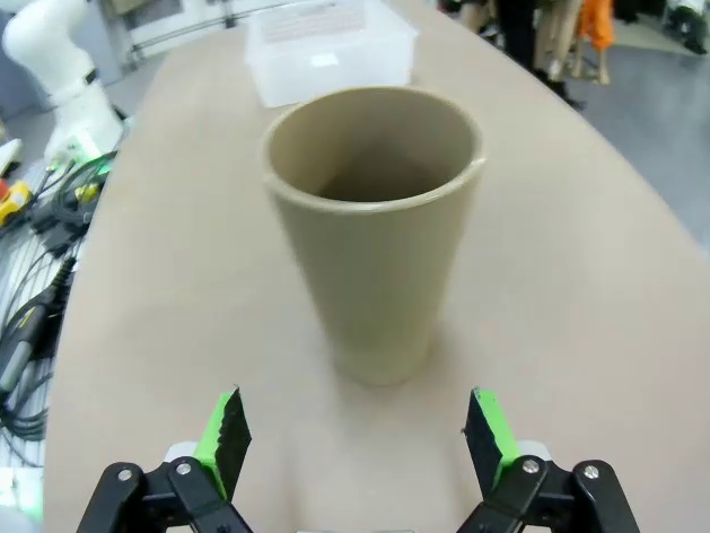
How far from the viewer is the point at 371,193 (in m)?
0.22

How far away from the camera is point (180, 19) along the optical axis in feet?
10.27

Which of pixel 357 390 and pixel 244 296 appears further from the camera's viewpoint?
pixel 244 296

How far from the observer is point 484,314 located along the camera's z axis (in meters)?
0.28

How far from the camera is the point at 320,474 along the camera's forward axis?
22.0 cm

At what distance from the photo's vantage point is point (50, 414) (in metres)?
0.25

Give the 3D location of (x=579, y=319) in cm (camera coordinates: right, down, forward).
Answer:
(16.5, 3.8, 26.9)

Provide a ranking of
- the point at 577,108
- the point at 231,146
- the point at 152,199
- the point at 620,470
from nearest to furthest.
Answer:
the point at 620,470 < the point at 152,199 < the point at 231,146 < the point at 577,108

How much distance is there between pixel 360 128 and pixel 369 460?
18.5 centimetres

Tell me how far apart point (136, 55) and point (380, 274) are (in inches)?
167.01

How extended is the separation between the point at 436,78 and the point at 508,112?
12.3 cm

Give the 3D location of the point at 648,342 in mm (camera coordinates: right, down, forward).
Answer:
(221, 55, 249)

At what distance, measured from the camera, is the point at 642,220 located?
32.4 centimetres

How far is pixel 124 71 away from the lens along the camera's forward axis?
3037mm

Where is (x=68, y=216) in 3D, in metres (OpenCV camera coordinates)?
(-0.497, -0.091, 0.587)

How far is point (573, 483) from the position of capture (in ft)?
0.27

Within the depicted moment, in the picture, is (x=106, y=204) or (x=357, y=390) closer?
(x=357, y=390)

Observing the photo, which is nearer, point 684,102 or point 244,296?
point 244,296

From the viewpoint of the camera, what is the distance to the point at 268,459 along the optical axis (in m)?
0.23

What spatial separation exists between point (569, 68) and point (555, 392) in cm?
295.9

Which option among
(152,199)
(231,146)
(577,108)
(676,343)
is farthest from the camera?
(577,108)

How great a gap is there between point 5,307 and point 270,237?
22.22 inches

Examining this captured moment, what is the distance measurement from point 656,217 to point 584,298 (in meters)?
0.15
